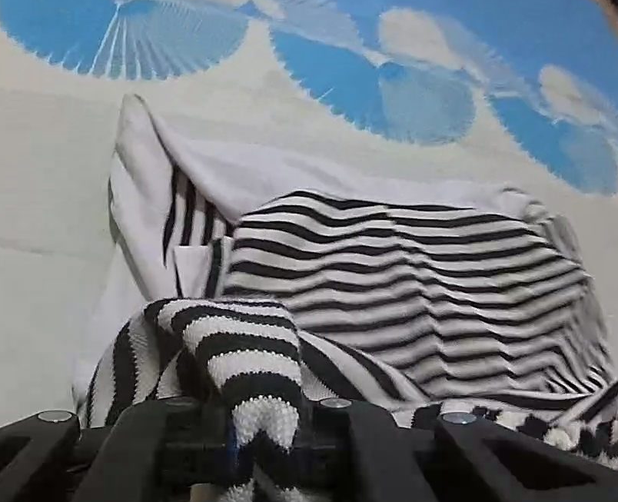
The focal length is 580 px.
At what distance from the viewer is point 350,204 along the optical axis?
0.458 metres

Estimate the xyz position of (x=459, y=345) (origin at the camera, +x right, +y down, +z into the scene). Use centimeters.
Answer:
(11.2, 7.0, 41.3)

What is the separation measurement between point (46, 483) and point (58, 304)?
11.00 inches

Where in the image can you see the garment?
[400,279]

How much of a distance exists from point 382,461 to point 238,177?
14.44 inches

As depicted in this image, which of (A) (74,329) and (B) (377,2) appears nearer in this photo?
(A) (74,329)

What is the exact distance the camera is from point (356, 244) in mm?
432

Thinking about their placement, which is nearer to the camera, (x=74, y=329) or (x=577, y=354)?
(x=74, y=329)

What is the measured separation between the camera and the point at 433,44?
74.3 centimetres

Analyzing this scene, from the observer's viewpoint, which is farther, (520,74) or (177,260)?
(520,74)

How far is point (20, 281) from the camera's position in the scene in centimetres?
32.4

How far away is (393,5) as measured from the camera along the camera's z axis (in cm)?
76.8

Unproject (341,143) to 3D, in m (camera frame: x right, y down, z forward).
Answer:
(0.031, -0.101, 0.533)

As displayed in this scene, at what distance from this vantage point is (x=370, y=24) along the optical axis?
2.312ft

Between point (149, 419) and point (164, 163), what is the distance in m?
0.341

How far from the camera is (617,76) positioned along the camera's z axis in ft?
3.497

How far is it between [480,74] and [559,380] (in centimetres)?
47.5

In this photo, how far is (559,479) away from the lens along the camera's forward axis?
7.8 cm
